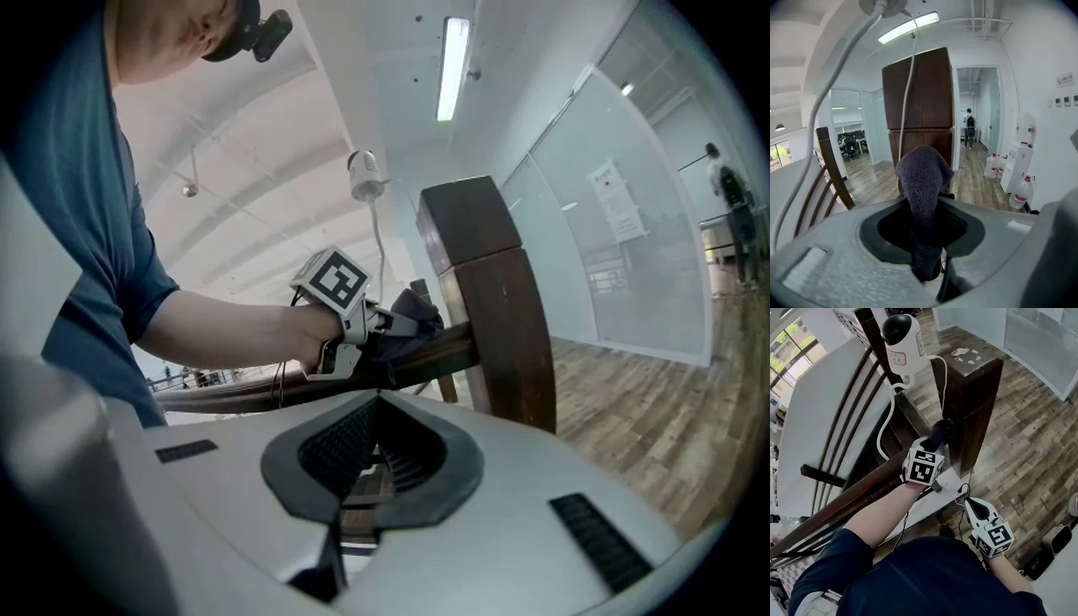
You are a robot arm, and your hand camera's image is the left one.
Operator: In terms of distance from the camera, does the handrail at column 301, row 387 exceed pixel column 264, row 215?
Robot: nope
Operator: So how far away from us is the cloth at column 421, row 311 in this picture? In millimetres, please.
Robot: ~305mm
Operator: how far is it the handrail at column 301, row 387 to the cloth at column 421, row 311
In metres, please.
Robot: ~0.292m
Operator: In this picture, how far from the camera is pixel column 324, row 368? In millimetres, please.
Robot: ~237mm
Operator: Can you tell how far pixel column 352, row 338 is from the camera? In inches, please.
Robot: ~8.9in
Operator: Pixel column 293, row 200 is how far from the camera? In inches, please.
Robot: ~123.1in
